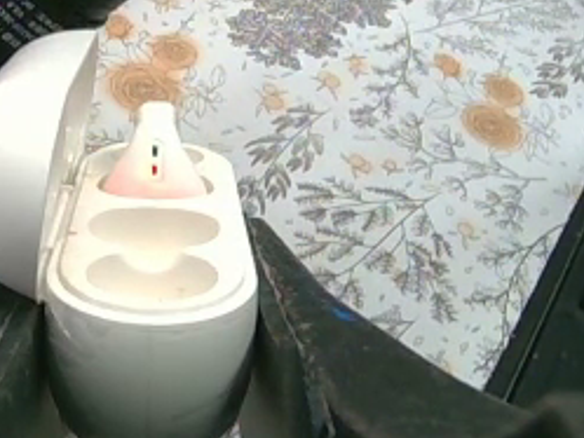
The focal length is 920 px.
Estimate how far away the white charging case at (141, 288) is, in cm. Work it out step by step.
Physical size ≈ 5.2 cm
Opposite edges: (11, 56), (224, 434)
Size in the image = √((224 − 11)² + (434 − 56)²) = 434 px
Depth = focal length × physical size ÷ size in the image = 920 × 5.2 ÷ 434 = 11.0 cm
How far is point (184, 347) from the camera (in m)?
0.095
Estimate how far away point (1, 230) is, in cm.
10.0
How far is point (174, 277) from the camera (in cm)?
10.5
